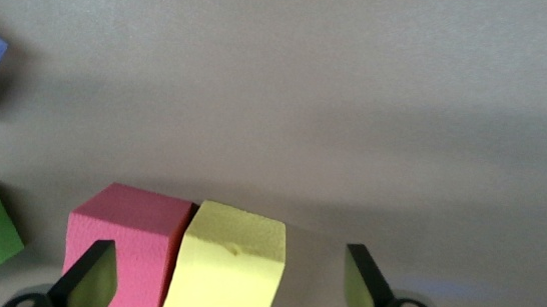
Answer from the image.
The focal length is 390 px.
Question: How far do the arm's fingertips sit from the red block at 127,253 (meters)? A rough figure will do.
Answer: 0.09 m.

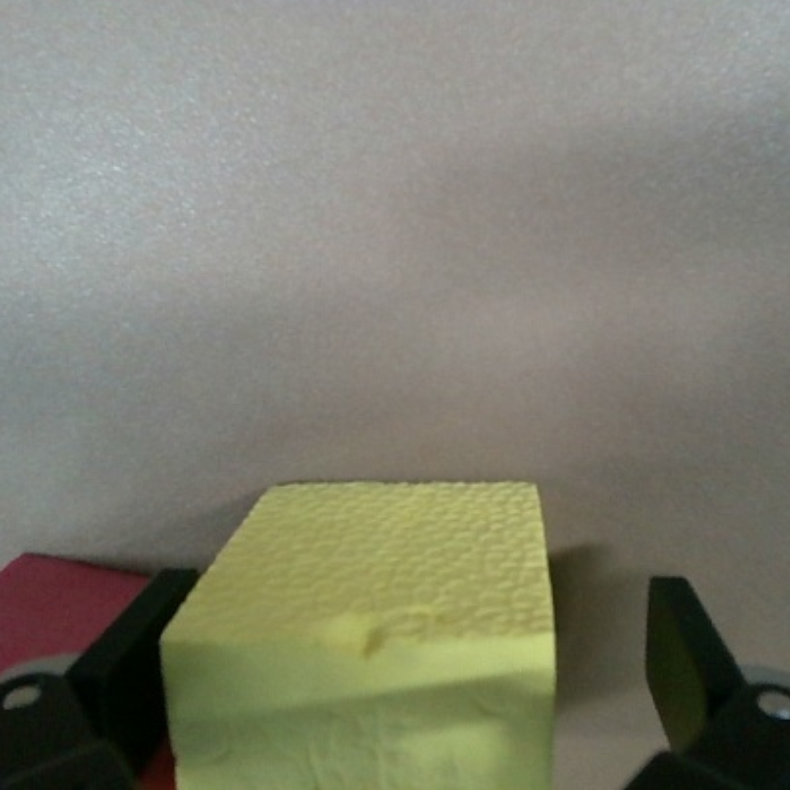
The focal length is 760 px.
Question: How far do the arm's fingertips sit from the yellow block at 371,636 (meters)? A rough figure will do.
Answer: 0.05 m.

